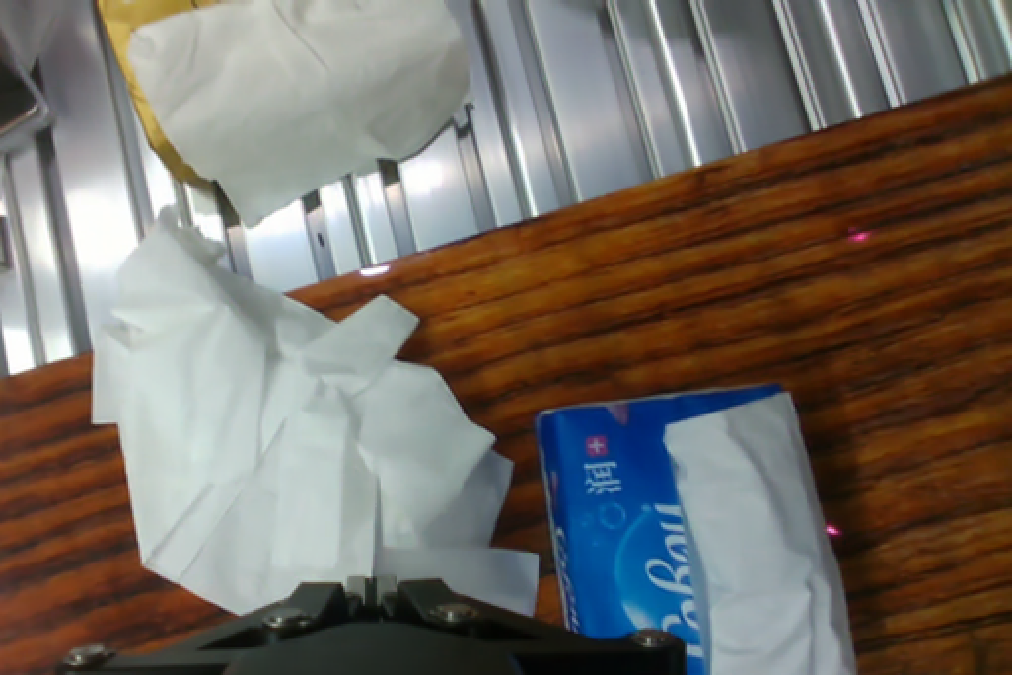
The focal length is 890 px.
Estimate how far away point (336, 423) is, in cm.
37.5
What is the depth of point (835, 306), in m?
0.409
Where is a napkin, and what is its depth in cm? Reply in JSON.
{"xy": [316, 472], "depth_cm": 37.2}
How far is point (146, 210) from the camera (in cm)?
42.5
